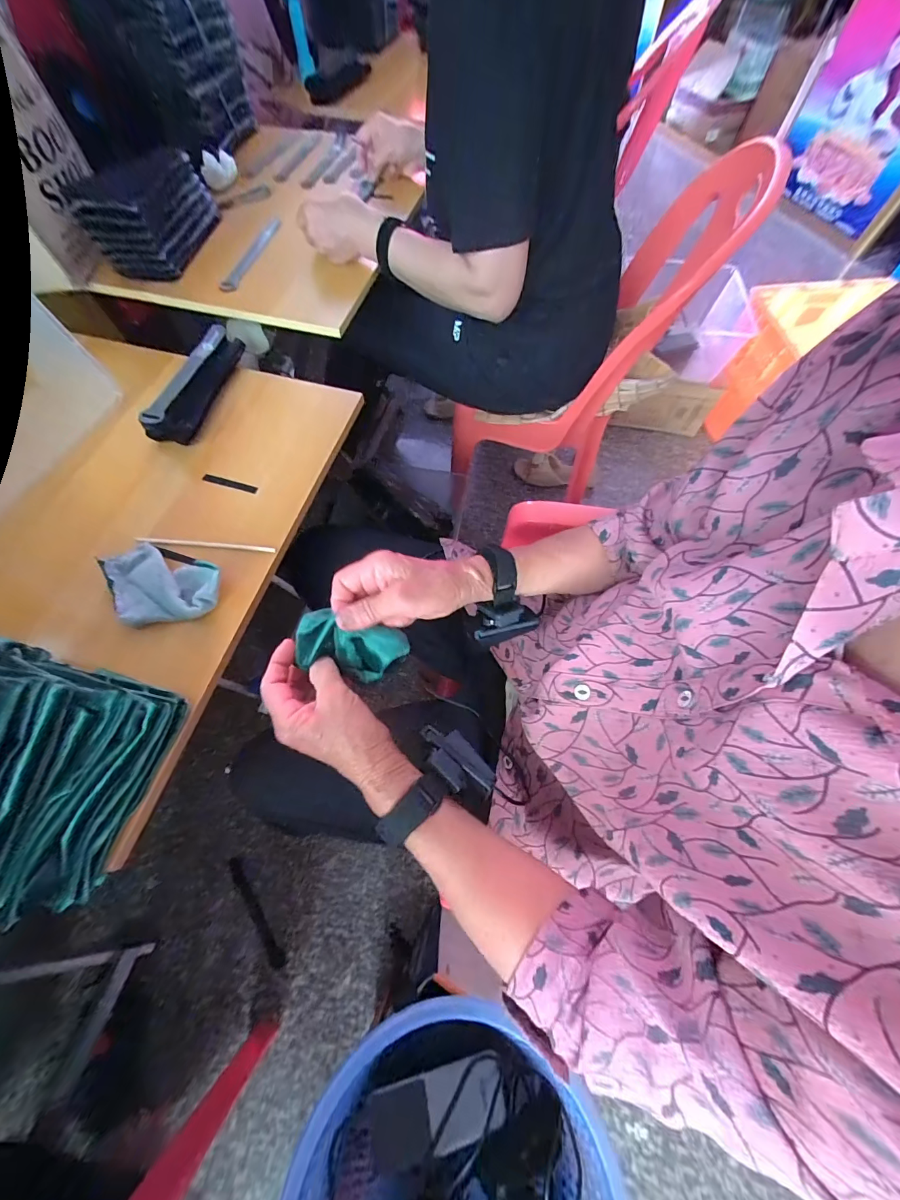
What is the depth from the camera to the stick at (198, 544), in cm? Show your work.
Edges: (136, 541), (276, 549)
Real size parallel to the image plane ≈ 16.5 cm
Size in pixels = sqrt((276 - 136)^2 + (549 - 541)^2) = 140 px
Focal length ≈ 400 px
Depth = focal length * real size / size in pixels = 400 * 16.5 / 140 = 47.1 cm
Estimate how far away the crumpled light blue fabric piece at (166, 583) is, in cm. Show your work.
Edges: (102, 573), (220, 573)
Real size parallel to the image plane ≈ 13.0 cm
Size in pixels = 220 - 102 = 118 px
Depth = focal length * real size / size in pixels = 400 * 13.0 / 118 = 44.1 cm
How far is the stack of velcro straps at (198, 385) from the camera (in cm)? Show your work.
Edges: (237, 340), (155, 441)
Real size parallel to the image plane ≈ 17.7 cm
Size in pixels = sqrt((237 - 155)^2 + (441 - 340)^2) = 130 px
Depth = focal length * real size / size in pixels = 400 * 17.7 / 130 = 54.5 cm
